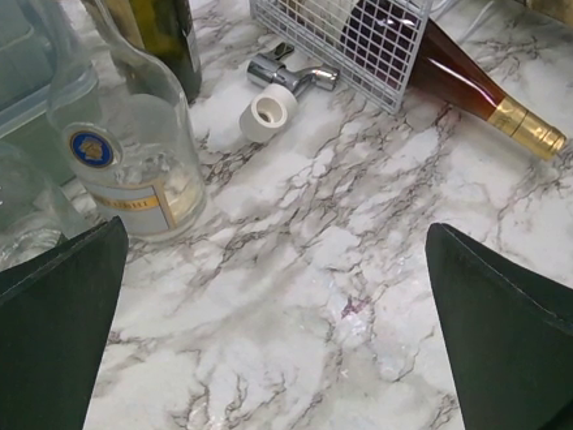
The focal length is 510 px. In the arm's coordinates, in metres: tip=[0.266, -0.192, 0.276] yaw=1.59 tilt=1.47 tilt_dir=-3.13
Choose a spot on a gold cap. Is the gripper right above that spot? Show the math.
Gold cap: at (512, 117)
Going straight down, the gripper lands at: (282, 400)
Gap right in the picture ≈ 0.200 m
Gap up in the picture ≈ 0.220 m
Picture right, in the arm's axes = (cos(yaw), sin(yaw)) = (cos(1.59), sin(1.59)) = (-0.019, 1.000)
Picture up, in the arm's axes = (-sin(yaw), cos(yaw)) = (-1.000, -0.019)
Move = gap right × picture right + gap up × picture up = 0.200 × (-0.019, 1.000) + 0.220 × (-1.000, -0.019) = (-0.224, 0.196) m
Goal = tip + move = (0.266, -0.192) + (-0.224, 0.196) = (0.042, 0.004) m
Distance to move = √((-0.224)² + 0.196²) = 0.298 m
Lined up (within 0.02 m)? 0.298 ≥ 0.02, so no
